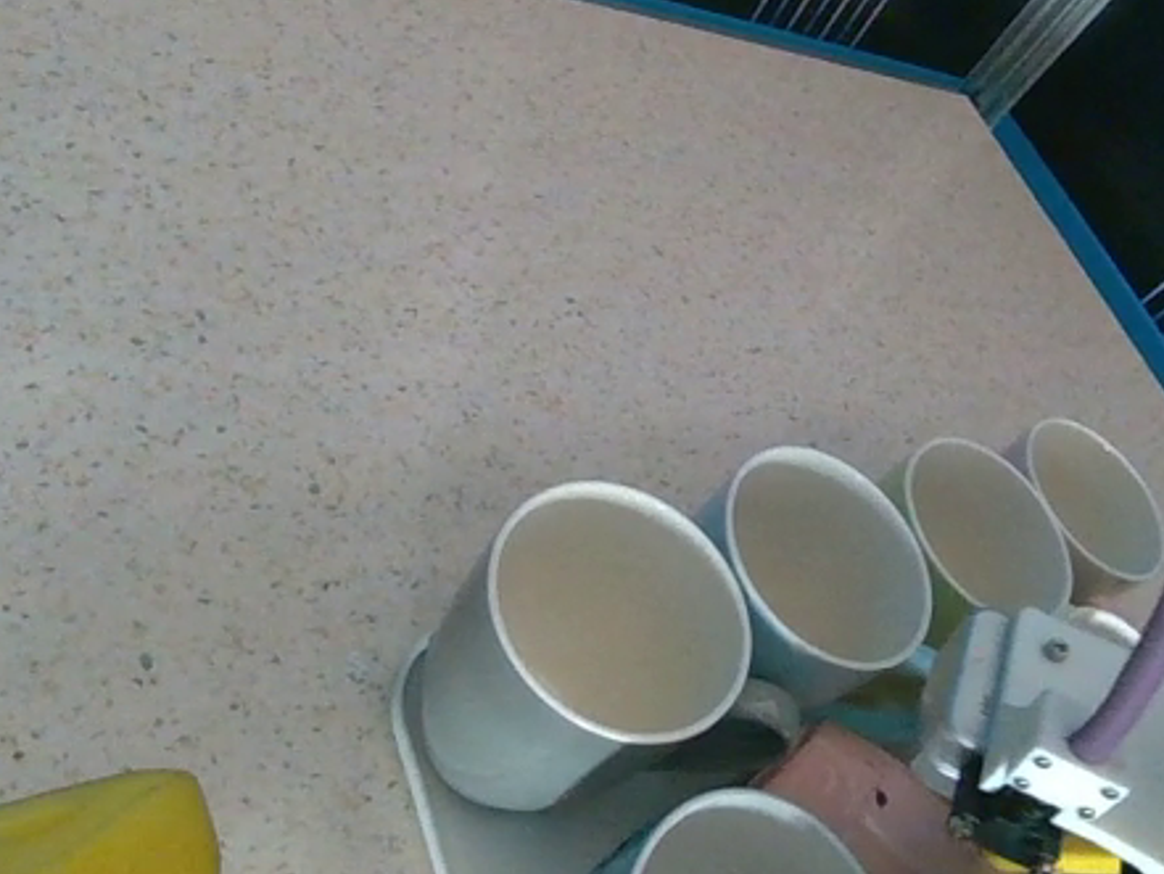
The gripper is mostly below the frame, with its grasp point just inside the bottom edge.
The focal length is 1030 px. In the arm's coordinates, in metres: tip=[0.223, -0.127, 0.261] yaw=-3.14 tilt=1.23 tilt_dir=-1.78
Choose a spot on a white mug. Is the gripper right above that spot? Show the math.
White mug: at (589, 648)
Spot straight below the gripper: below the image
Offset right in the image ~ 0.062 m
Offset up in the image ~ 0.128 m
Image right, in the arm's axes = (cos(yaw), sin(yaw)) = (cos(-3.14), sin(-3.14)) = (-1.000, -0.002)
Image up, in the arm's axes = (-sin(yaw), cos(yaw)) = (0.002, -1.000)
Move = offset right * image right + offset up * image up = 0.062 * (-1.000, -0.002) + 0.128 * (0.002, -1.000) = (-0.062, -0.128) m
New position = tip + move = (0.223, -0.127) + (-0.062, -0.128) = (0.161, -0.255) m
Distance to move = sqrt((-0.062)**2 + (-0.128)**2) = 0.142 m
Lined up (within 0.02 m)? 0.142 >= 0.02, so no
